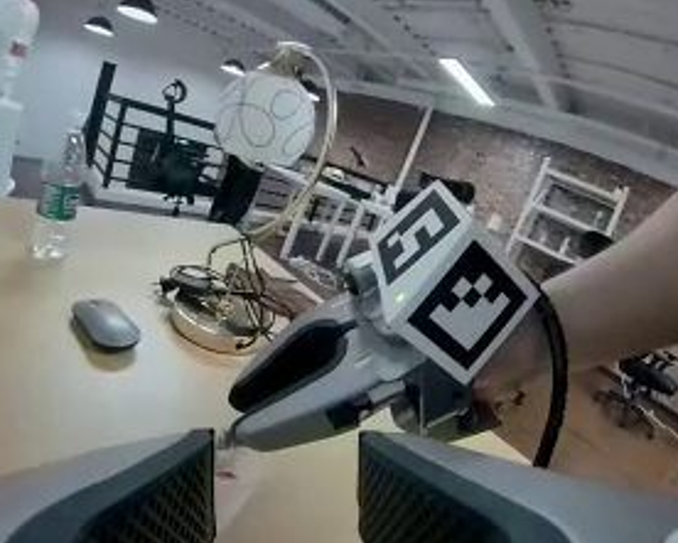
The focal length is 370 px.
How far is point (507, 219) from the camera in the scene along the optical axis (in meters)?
4.558

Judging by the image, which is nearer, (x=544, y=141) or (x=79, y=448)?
(x=79, y=448)

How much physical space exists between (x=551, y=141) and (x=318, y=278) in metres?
3.453

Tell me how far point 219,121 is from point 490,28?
4.166 m

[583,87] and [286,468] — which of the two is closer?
[286,468]

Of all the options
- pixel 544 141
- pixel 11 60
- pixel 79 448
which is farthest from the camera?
pixel 544 141

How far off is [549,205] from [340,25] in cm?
340.8

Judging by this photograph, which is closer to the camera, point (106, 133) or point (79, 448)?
point (79, 448)

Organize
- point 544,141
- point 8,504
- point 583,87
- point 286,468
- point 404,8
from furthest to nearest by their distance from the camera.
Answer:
1. point 544,141
2. point 404,8
3. point 583,87
4. point 286,468
5. point 8,504

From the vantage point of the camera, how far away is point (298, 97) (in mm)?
430

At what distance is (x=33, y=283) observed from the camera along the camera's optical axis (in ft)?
1.300

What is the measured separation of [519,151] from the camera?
4502 mm

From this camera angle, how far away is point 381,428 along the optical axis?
0.452 meters

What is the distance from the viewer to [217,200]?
2827mm

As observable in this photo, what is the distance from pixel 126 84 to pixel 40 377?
19.180ft

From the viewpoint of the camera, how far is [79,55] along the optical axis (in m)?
3.955

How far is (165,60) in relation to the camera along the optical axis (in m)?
4.721

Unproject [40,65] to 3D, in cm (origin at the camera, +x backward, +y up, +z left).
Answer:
(-365.2, 286.7, 397.4)

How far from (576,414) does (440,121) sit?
4052 millimetres

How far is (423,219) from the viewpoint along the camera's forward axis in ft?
0.658

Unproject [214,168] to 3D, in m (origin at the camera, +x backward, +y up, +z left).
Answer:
(-2.797, 0.838, 0.983)

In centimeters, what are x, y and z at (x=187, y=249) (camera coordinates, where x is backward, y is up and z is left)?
(-74.1, 4.7, 31.9)

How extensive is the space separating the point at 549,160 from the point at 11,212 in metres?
5.117
